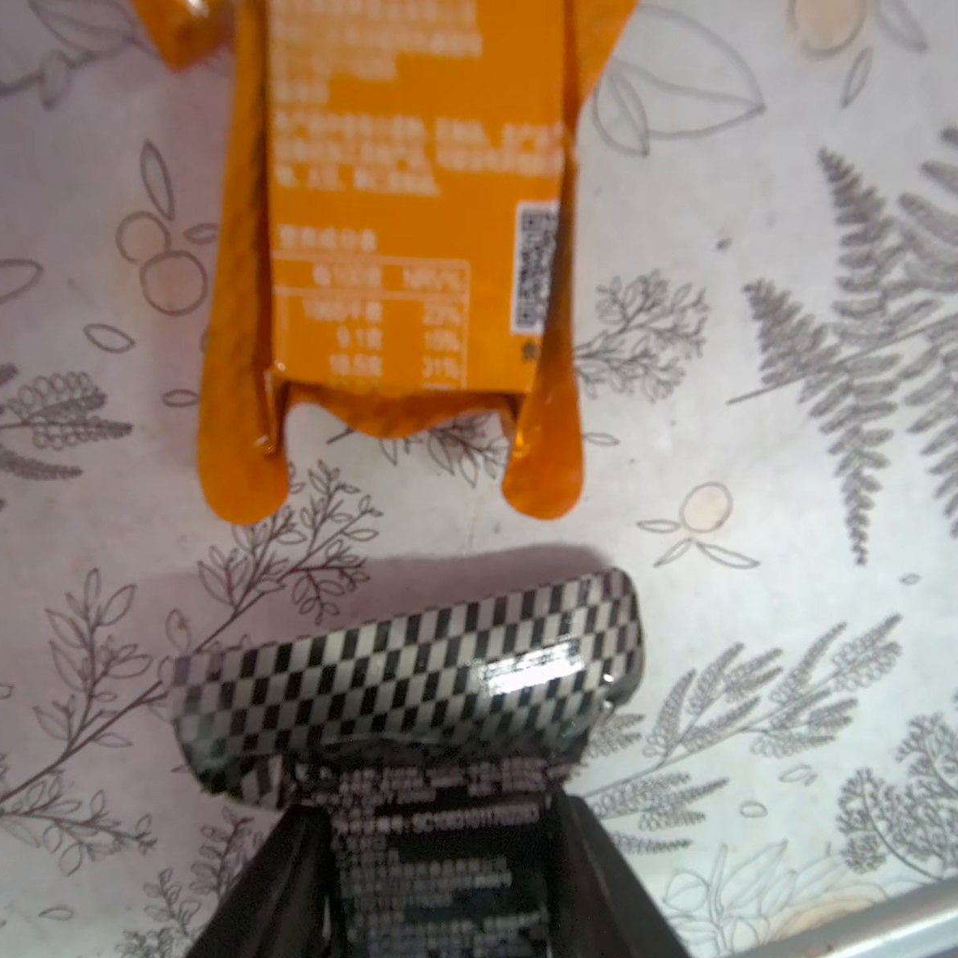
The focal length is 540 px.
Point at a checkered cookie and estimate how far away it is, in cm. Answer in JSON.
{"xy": [493, 677], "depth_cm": 8.0}
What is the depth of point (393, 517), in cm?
8.3
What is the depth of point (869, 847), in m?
0.105
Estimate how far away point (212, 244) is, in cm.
7.3
